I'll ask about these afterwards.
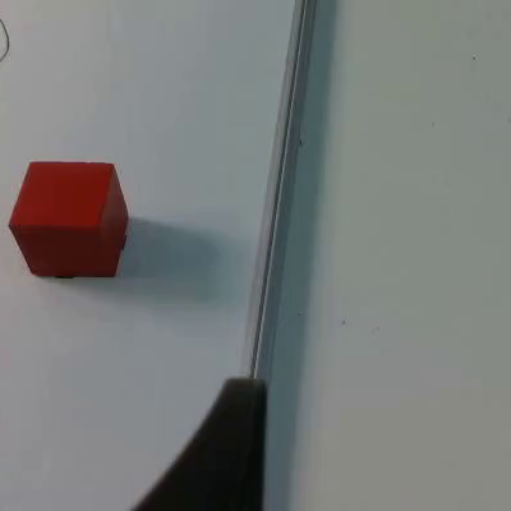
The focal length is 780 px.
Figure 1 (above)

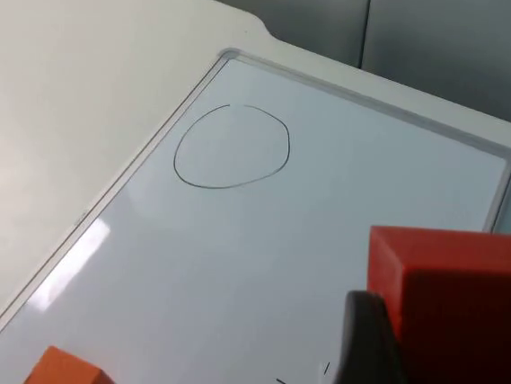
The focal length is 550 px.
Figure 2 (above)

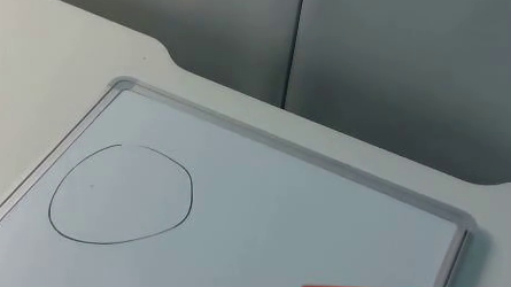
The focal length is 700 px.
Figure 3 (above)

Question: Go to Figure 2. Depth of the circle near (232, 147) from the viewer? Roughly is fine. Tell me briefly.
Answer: The circle near (232, 147) is at a depth of 63 cm.

